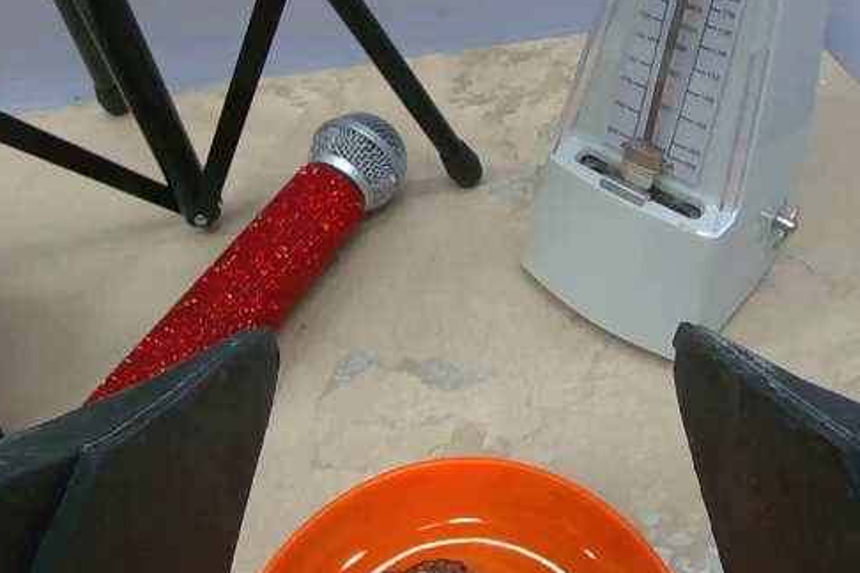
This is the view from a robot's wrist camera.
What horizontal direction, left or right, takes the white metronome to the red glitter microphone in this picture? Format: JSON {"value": "left"}
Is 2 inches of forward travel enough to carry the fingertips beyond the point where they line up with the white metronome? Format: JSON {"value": false}
